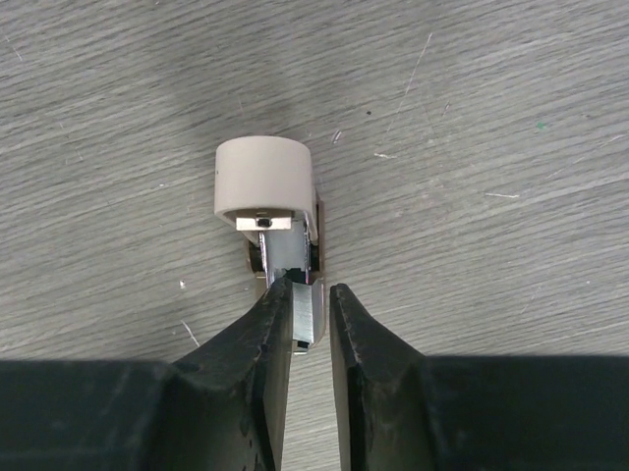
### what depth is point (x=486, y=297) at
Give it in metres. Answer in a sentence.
From where the picture was taken, point (x=486, y=297) is about 0.174 m away.

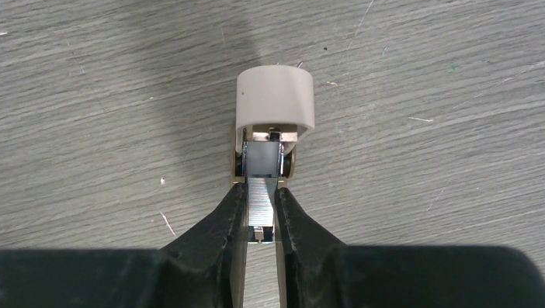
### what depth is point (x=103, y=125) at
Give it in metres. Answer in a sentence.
From where the picture was taken, point (x=103, y=125) is about 0.153 m away.

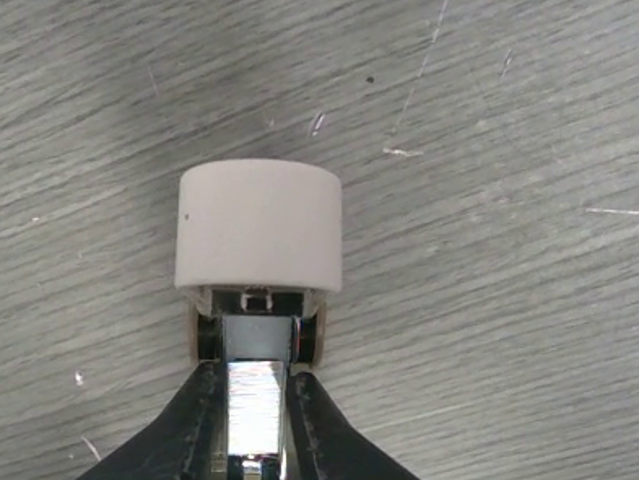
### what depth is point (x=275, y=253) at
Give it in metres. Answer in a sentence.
From where the picture was taken, point (x=275, y=253) is about 0.125 m away.

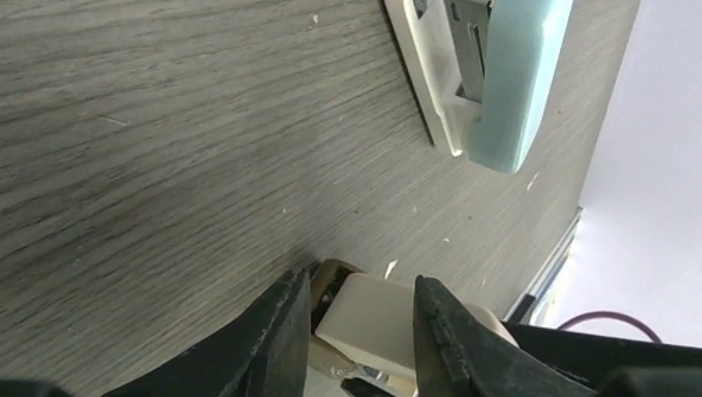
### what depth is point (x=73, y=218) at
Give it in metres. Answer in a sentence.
From where the picture was taken, point (x=73, y=218) is about 0.111 m away.

